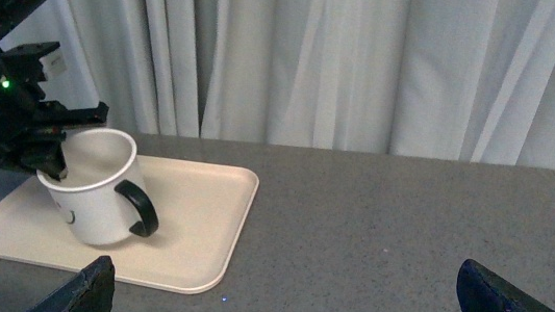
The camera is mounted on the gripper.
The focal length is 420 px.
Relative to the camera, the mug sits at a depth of 39.4 centimeters.
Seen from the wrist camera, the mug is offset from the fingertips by 15.4 centimeters left.
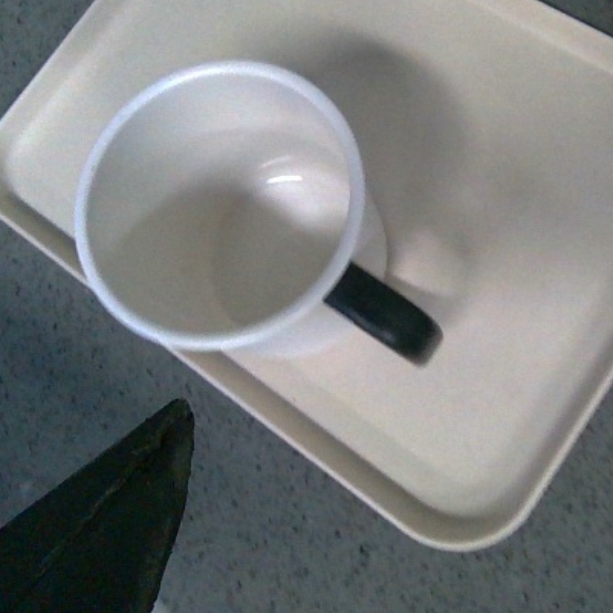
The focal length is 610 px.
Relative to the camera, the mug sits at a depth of 27.8 centimeters.
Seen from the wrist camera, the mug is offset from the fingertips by 8.7 centimeters left.
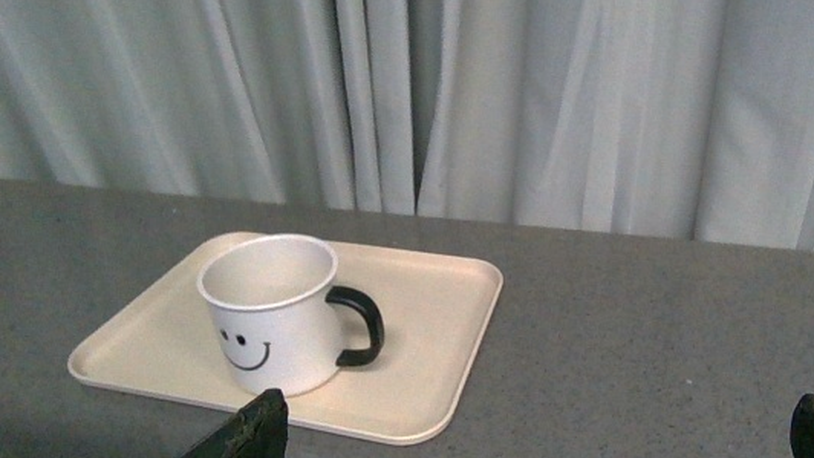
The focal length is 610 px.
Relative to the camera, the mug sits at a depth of 40.2 centimeters.
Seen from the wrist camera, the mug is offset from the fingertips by 15.8 centimeters left.
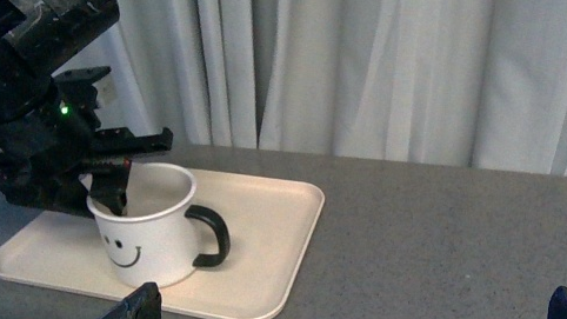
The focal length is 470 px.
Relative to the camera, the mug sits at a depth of 40.5 centimeters.
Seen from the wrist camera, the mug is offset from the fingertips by 15.3 centimeters left.
